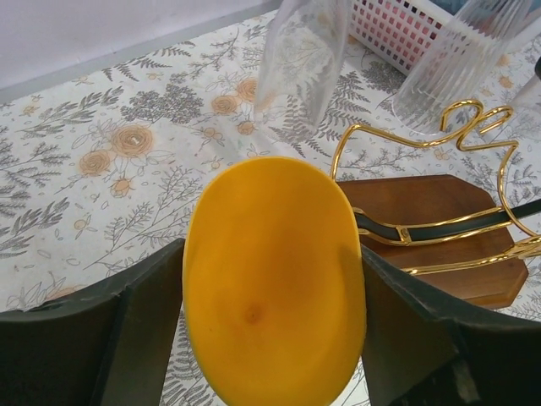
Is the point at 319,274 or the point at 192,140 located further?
the point at 192,140

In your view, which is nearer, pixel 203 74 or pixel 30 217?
pixel 30 217

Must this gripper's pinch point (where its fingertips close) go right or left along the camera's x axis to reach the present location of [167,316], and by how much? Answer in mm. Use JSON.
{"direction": "left", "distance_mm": 34}

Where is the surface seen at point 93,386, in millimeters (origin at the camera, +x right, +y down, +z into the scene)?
(-40, 40, 72)

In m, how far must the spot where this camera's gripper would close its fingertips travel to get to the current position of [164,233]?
0.166

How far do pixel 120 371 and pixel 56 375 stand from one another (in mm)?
24

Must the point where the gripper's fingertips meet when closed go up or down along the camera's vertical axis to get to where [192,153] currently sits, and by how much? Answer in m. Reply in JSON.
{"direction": "up", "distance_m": 0.073}

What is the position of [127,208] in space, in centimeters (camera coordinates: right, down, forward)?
(-13.0, 0.1, 29.4)

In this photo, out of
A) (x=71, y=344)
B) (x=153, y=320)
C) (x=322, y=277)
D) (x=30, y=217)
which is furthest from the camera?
(x=30, y=217)

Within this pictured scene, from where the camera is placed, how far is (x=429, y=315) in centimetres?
7.2

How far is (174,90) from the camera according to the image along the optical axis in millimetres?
366

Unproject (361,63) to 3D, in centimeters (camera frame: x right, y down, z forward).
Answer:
(11.7, -18.9, 42.8)

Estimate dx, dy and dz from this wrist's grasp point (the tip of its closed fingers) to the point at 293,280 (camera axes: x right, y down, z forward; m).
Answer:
(0.013, 0.012, -0.009)

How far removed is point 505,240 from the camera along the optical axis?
31.3cm

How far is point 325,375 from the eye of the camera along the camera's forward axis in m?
0.112

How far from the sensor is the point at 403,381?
84 millimetres

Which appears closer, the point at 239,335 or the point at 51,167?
the point at 239,335

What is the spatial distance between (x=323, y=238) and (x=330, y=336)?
39mm

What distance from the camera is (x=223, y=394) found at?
10.0 centimetres

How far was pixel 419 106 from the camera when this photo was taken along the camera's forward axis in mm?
394

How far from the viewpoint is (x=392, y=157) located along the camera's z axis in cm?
36.0

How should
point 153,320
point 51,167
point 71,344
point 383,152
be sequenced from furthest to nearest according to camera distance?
point 383,152
point 51,167
point 153,320
point 71,344

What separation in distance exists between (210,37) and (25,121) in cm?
22.9

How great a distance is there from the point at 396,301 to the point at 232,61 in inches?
14.97

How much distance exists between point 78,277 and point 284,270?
20.3 centimetres

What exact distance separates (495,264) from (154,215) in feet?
1.033

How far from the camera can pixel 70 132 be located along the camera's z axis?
1.062 ft
